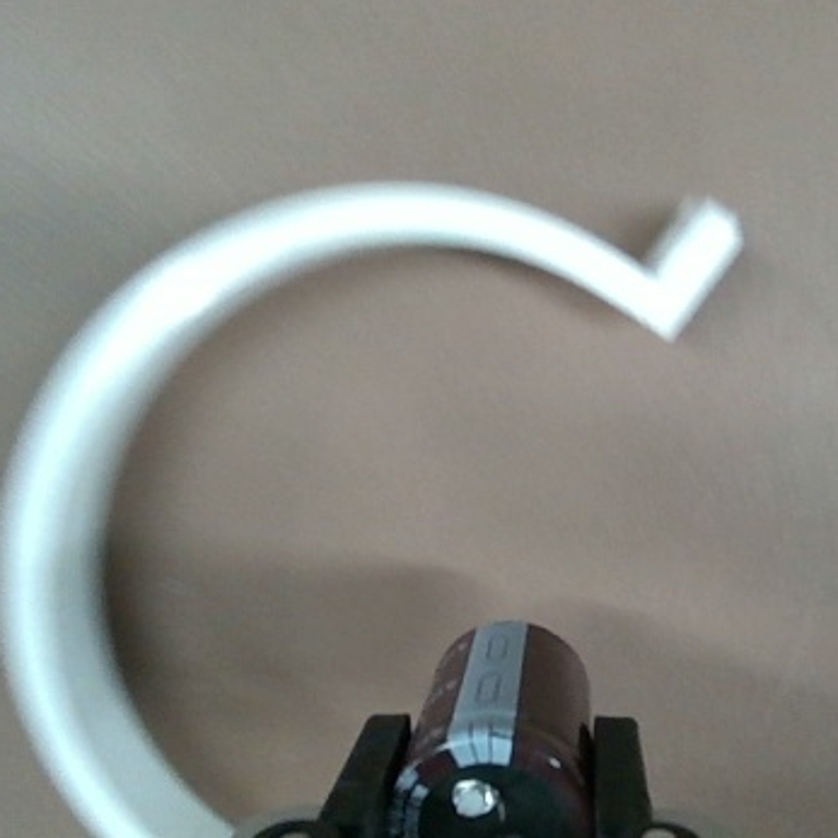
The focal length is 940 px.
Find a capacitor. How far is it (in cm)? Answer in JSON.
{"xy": [493, 798], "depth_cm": 12.6}
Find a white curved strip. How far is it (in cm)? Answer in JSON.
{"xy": [124, 790], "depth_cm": 18.9}
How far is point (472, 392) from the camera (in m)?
0.196
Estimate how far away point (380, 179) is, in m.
0.188
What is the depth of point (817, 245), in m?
0.197
